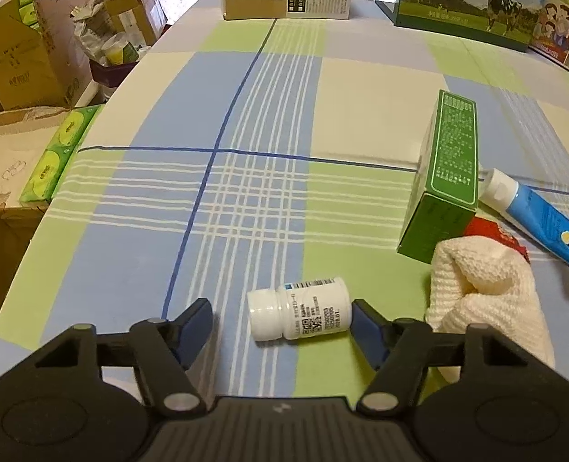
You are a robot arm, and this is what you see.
If I'm looking through this camera, how far away is the spot at x=241, y=148? Tell me briefly.
Answer:
Roughly 24.4 centimetres.
I'd like the distance from the camera to the spot at x=220, y=114. Tell me briefly.
Answer:
26.9 centimetres or so.
Length of the straight line joining the spot at x=241, y=148 and the spot at x=477, y=195? Tell me briefly.
Answer:
roughly 16.5 centimetres
